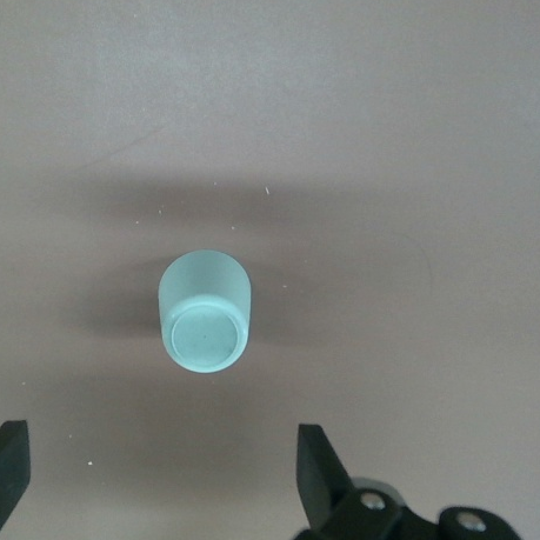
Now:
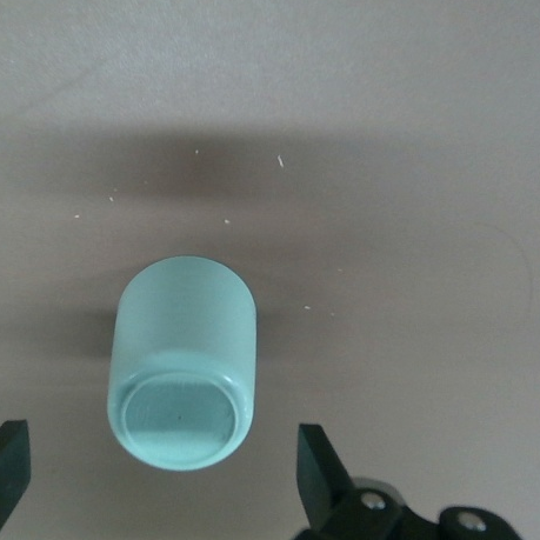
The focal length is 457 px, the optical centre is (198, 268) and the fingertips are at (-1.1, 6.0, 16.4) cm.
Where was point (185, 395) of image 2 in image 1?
[208, 322]
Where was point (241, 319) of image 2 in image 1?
[242, 286]
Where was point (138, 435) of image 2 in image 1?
[179, 348]
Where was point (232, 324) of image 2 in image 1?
[236, 287]
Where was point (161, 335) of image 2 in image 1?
[193, 289]
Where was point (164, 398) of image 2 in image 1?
[195, 324]
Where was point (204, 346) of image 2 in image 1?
[220, 294]
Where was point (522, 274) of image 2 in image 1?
[425, 267]
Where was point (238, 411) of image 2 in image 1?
[239, 331]
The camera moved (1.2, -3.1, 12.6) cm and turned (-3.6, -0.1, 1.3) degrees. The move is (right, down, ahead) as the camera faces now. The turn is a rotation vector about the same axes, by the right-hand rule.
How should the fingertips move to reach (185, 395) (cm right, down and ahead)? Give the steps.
Same point in image 1: (208, 322)
Lens distortion: small
With the camera's turn undone = (208, 322) rotated by (3.6, 0.1, -1.3) degrees = (210, 293)
Disparity in y = 293 - 395 = -102 px
Pixels from centre = 293 - 268 = 25 px
Depth = (focal length * move down - pixels from centre * move ahead) / disparity = (457 * (-3.1) - 25 * 12.6) / (-102) = (-1416.7 - 315) / (-102) = -1731.7 / (-102) = 17.0 cm
Right of the camera = (x - centre x) * depth / focal length = (185 - 198) * 17.0 / 457 = -0.5 cm
Down from the camera = (y - centre y) * depth / focal length = (395 - 268) * 17.0 / 457 = 4.7 cm
Offset = (right, down, depth) - fingertips = (-0.5, 4.7, 17.0) - (-1.1, 6.0, 16.4) = (0.6, -1.3, 0.6) cm
Between the fingers? maybe
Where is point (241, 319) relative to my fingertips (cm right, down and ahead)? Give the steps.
Same point in image 1: (242, 286)
Lens distortion: small
With the camera's turn undone = (242, 286) rotated by (3.6, 0.1, -1.3) degrees = (243, 256)
Disparity in y = 256 - 319 = -63 px
Pixels from centre = 256 - 268 = -12 px
Depth = (focal length * move down - pixels from centre * move ahead) / disparity = (457 * (-3.1) - (-12) * 12.6) / (-63) = (-1416.7 - (-151.2)) / (-63) = -1265.5 / (-63) = 20.1 cm
Right of the camera = (x - centre x) * depth / focal length = (241 - 198) * 20.1 / 457 = 1.9 cm
Down from the camera = (y - centre y) * depth / focal length = (319 - 268) * 20.1 / 457 = 2.2 cm
Offset = (right, down, depth) - fingertips = (1.9, 2.2, 20.1) - (-1.1, 6.0, 16.4) = (3.0, -3.8, 3.7) cm
Between the fingers? no
